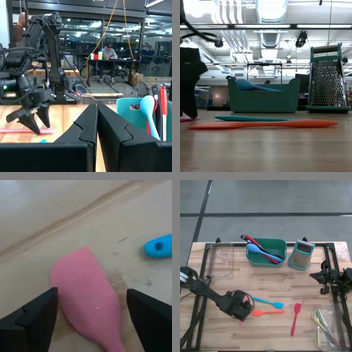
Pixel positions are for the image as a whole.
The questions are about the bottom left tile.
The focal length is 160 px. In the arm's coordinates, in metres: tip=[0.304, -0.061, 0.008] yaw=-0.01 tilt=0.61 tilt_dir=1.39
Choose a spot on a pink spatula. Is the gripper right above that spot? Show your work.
Pink spatula: at (89, 301)
Going straight down, the gripper lands at: (90, 295)
Error right in the picture ≈ -0.001 m
Error up in the picture ≈ -0.005 m
Picture right, in the arm's axes = (cos(yaw), sin(yaw)) = (cos(-0.01), sin(-0.01)) = (1.000, -0.010)
Picture up, in the arm's axes = (-sin(yaw), cos(yaw)) = (0.010, 1.000)
Move = error right * picture right + error up * picture up = -0.001 * (1.000, -0.010) + (-0.005) * (0.010, 1.000) = (-0.001, -0.005) m
Target = tip + move = (0.304, -0.061) + (-0.001, -0.005) = (0.303, -0.066) m
Length of the move = sqrt((-0.001)^2 + (-0.005)^2) = 0.005 m
Lined up (within 0.02 m)? 0.005 < 0.02, so yes
